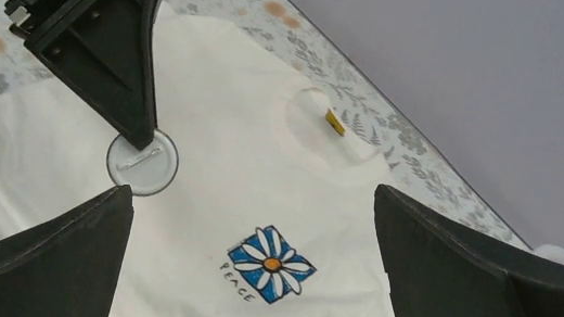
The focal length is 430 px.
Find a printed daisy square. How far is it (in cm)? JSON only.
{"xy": [271, 266], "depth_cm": 47.0}
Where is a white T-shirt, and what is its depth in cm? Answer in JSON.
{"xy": [252, 291], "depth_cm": 44.6}
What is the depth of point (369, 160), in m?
0.602
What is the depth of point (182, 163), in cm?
51.5
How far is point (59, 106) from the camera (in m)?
0.510
